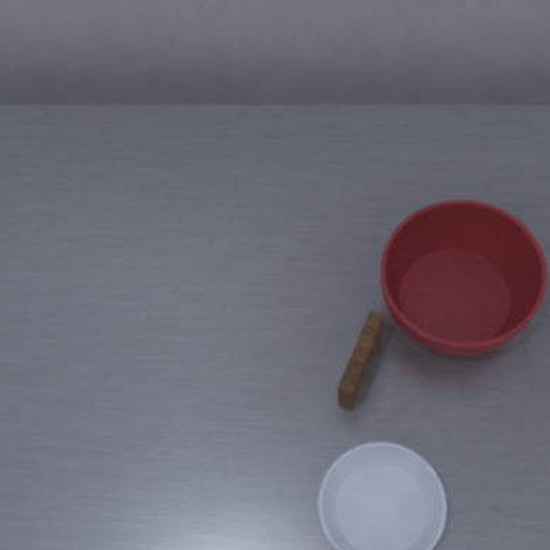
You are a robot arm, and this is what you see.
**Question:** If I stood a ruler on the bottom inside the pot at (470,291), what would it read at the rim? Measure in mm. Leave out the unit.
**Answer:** 52

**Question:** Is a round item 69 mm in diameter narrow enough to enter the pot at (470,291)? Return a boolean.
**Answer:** true

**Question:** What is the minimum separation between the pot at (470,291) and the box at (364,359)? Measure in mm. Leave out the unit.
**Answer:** 6

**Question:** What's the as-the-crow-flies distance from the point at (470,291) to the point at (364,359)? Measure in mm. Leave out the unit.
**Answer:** 126

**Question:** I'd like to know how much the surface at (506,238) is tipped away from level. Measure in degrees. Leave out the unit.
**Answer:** 77

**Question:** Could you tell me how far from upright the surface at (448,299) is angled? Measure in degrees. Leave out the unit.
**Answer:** 90

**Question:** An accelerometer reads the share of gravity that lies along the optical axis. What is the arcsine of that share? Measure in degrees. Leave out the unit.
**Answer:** 64

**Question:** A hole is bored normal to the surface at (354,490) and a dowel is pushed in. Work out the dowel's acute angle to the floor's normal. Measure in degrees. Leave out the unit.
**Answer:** 0

